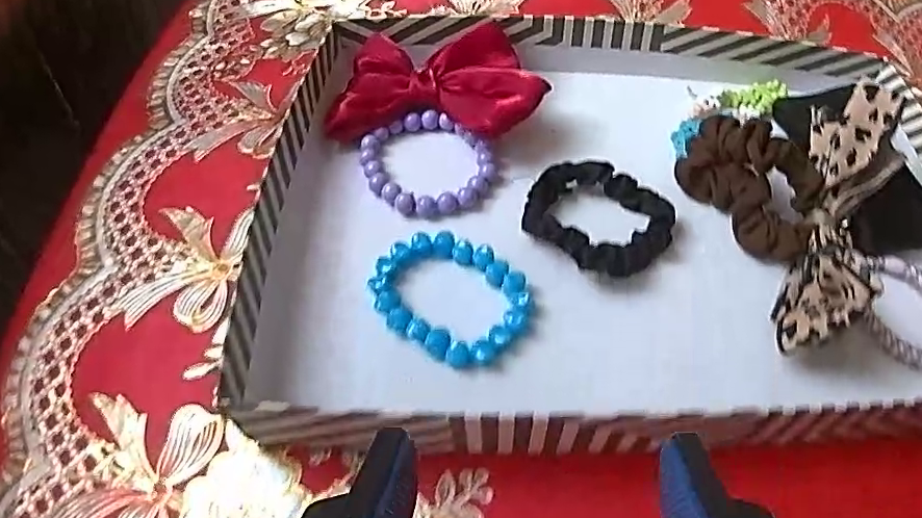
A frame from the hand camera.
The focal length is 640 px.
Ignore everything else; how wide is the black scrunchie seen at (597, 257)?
Around 6.3 cm across.
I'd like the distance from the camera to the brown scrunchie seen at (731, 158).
27.8 cm from the camera.
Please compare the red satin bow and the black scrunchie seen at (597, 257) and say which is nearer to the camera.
I'd say the black scrunchie.
